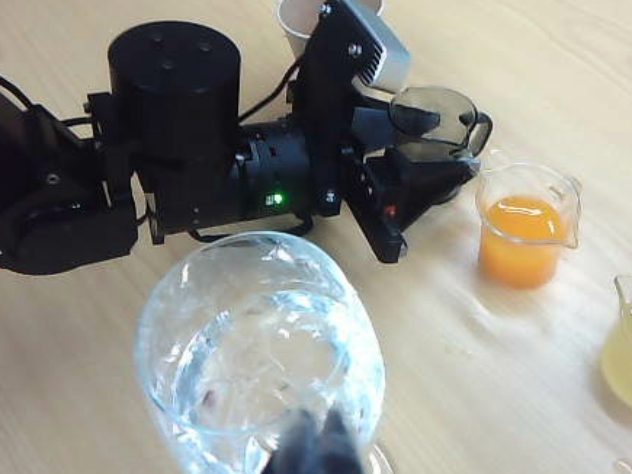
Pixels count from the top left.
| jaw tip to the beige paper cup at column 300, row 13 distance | 41.1cm |
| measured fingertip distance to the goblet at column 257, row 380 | 12.4cm |
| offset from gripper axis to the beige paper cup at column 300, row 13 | left: 6.0cm, down: 7.4cm |
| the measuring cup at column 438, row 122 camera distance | 43.6cm |
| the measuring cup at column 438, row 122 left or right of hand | right |
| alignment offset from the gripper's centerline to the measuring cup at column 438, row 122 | right: 3.8cm, down: 12.2cm |
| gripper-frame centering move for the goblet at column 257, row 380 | left: 3.3cm, down: 8.7cm |
